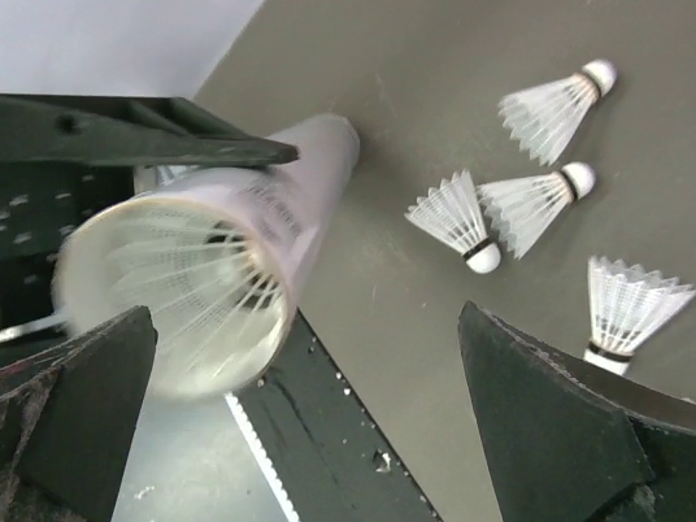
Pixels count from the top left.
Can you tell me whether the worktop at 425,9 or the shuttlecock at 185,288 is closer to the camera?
The shuttlecock
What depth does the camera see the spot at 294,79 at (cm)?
~57.7 cm
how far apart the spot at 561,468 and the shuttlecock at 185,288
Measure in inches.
~4.5 in
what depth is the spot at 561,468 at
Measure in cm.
~9.2 cm
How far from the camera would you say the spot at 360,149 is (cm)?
~51.1 cm
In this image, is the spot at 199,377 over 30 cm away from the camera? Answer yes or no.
No
